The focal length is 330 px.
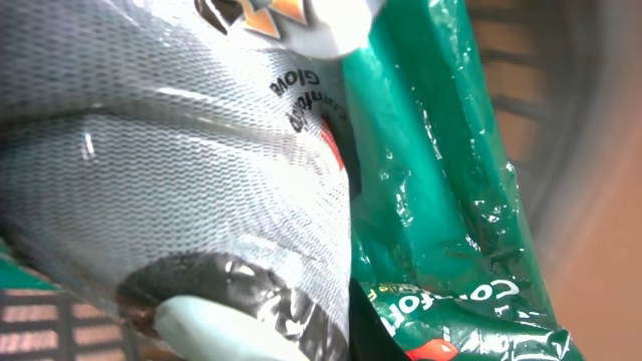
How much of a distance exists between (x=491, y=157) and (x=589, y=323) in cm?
45.8

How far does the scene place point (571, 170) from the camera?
462mm

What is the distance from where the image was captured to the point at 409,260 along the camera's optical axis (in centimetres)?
13.5

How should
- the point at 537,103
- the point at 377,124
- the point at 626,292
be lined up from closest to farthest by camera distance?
the point at 377,124 < the point at 626,292 < the point at 537,103

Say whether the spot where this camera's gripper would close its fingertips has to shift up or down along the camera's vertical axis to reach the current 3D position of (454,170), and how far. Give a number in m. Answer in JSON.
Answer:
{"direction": "up", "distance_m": 0.038}

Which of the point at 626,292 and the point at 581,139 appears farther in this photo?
the point at 581,139

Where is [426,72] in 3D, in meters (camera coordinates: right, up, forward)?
(0.041, 0.043, 0.126)

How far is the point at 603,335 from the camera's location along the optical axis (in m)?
0.42

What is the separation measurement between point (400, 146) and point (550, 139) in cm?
47.6

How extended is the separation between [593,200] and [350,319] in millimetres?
522

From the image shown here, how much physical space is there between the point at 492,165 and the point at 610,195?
432 millimetres

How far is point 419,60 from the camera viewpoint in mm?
126

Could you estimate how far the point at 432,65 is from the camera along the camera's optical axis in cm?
12.5

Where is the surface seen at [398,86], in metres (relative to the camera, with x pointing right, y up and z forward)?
(0.030, 0.038, 0.129)

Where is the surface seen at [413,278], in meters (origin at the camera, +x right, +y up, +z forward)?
(0.038, -0.041, 0.137)

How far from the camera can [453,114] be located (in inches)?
5.07

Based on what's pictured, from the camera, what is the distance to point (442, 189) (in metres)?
0.14

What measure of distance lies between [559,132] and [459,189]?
1.490 feet

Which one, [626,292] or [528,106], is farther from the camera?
[528,106]

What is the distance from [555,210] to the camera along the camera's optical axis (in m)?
0.47

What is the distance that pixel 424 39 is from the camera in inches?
4.85

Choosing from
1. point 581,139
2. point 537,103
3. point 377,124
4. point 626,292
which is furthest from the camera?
point 537,103

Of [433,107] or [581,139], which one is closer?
[433,107]

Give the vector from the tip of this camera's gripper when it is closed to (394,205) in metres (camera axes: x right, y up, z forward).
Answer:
(0.030, 0.024, 0.035)

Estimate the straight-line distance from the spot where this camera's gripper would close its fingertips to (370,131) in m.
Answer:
0.06

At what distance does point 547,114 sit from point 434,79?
0.47 m
